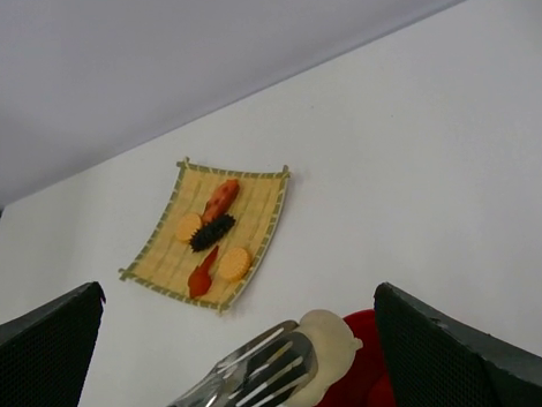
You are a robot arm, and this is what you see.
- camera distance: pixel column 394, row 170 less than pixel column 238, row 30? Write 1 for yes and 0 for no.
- 1
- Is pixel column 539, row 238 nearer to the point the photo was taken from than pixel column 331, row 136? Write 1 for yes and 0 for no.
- 1
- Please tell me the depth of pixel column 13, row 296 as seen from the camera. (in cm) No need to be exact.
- 81cm
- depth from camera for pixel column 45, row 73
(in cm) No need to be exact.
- 76cm
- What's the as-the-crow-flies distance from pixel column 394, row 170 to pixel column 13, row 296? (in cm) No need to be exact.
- 71cm
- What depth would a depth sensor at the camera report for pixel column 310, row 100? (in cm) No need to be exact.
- 72cm
